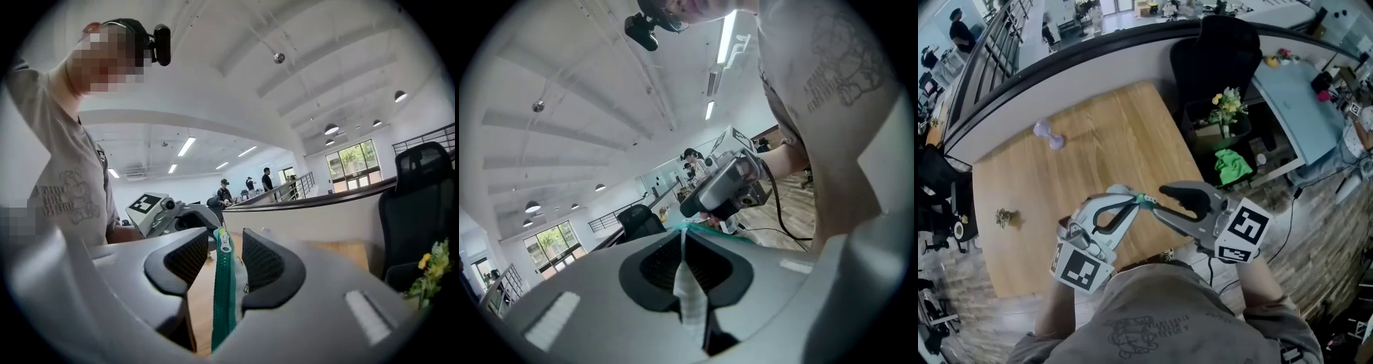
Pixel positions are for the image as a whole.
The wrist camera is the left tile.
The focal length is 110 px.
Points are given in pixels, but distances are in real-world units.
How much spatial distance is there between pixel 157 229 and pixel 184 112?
1.377 metres

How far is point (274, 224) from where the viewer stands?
2.498ft

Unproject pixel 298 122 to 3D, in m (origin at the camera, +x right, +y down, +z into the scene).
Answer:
(3.529, -2.764, 4.325)

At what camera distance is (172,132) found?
11.633ft

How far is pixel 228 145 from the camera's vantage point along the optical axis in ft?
19.553

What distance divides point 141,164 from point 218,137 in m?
4.150

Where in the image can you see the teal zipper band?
(223,305)

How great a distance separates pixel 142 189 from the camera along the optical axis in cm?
532.1

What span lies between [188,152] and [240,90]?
4.063m

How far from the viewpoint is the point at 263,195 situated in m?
1.960

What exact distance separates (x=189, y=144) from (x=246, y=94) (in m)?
2.159

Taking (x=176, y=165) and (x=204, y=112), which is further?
(x=176, y=165)

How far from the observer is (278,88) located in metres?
2.522

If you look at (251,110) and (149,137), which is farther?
(149,137)

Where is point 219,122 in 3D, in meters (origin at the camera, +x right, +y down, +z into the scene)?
(-0.109, -0.824, 1.481)

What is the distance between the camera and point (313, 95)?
2.681 meters

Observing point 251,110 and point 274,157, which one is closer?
point 251,110

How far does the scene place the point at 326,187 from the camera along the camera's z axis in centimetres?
531.2
